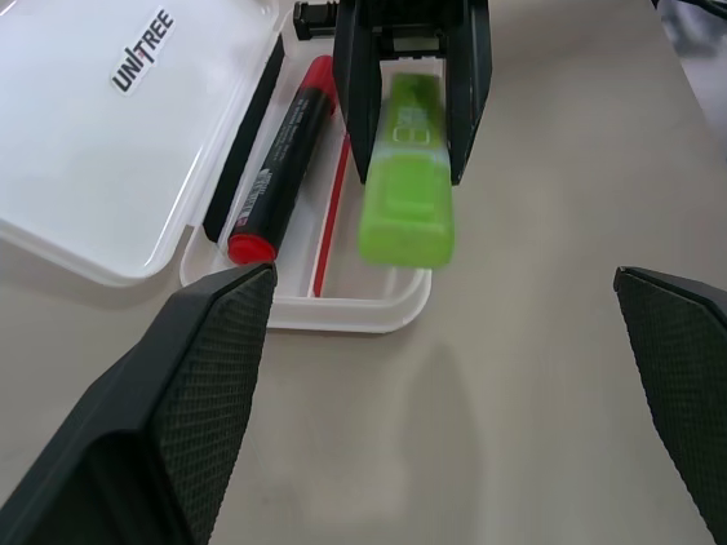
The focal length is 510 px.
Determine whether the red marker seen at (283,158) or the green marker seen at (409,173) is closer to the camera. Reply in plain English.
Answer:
It looks like the green marker is nearer.
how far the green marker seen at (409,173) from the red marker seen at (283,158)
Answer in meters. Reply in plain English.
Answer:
Just about 0.08 m.
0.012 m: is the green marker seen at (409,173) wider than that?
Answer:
yes
